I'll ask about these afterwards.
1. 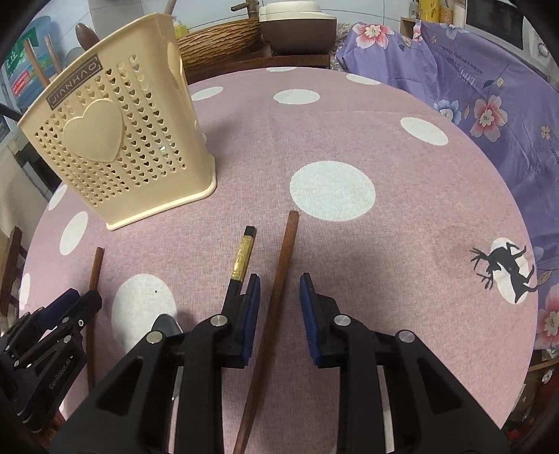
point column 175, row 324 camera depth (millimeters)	103
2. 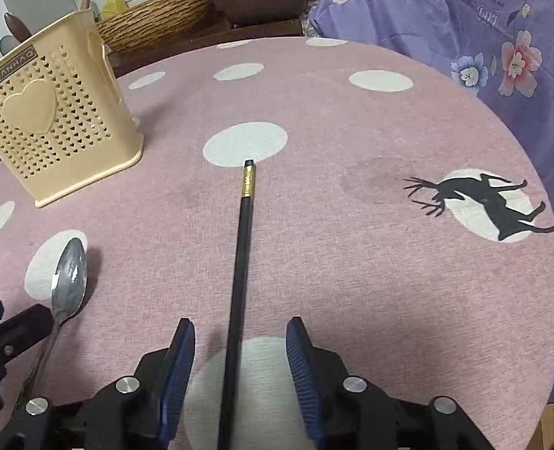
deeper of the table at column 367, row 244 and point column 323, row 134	point column 323, row 134
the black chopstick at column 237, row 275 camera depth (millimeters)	164
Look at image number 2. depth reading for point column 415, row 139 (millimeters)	226
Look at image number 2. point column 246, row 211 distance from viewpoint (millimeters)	195
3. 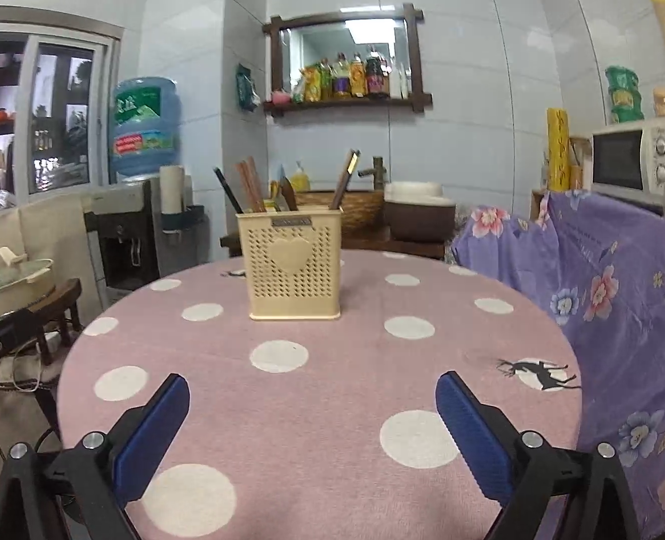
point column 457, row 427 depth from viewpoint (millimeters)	91
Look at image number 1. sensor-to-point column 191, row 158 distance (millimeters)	151
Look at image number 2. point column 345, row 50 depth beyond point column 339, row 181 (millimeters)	197
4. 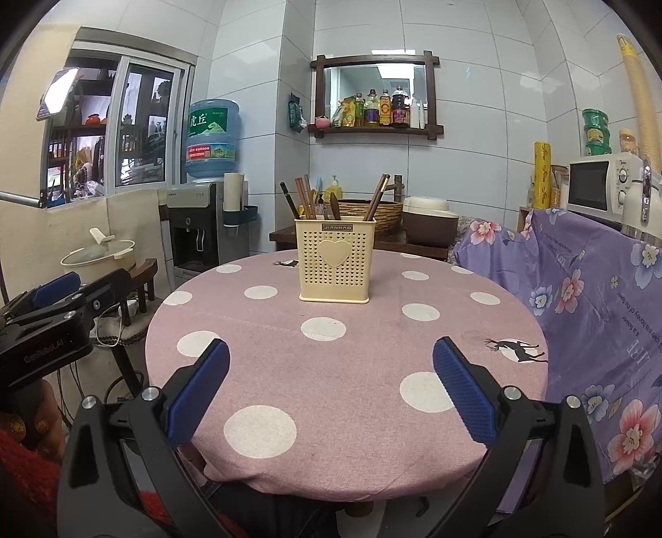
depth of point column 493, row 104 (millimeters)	1014
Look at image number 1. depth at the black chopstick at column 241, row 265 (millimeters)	136
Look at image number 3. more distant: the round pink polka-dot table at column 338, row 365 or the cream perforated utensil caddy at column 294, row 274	cream perforated utensil caddy
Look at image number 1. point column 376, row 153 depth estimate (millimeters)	194
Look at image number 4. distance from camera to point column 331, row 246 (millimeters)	447
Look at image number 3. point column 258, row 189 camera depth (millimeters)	451
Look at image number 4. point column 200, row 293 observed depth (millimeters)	500
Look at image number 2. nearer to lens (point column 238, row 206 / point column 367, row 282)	point column 367, row 282
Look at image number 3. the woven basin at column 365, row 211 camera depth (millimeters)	1051
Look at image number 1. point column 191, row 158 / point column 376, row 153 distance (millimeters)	172
